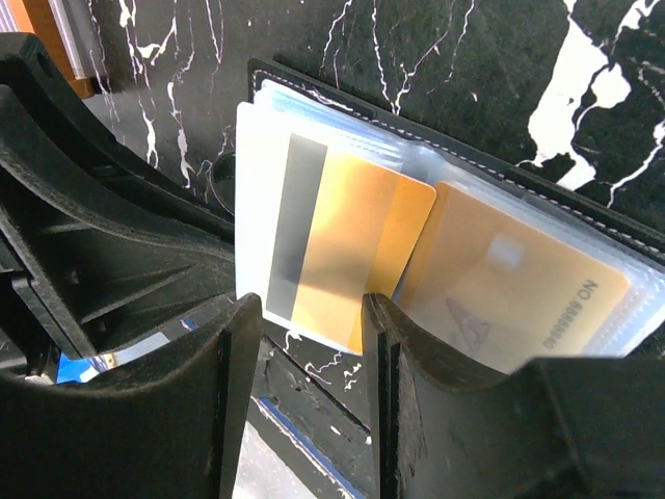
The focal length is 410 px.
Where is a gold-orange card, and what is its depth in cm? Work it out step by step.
Pixel: (511, 295)
Endpoints: (416, 246), (590, 337)
Apparent span = √((590 − 416)² + (337 − 246)²) = 196 px
True span ≈ 5.3 cm
Depth = focal length × true span / apparent span = 410 × 5.3 / 196 = 11.1 cm
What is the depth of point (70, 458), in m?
0.04
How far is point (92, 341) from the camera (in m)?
0.15
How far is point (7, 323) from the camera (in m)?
0.13
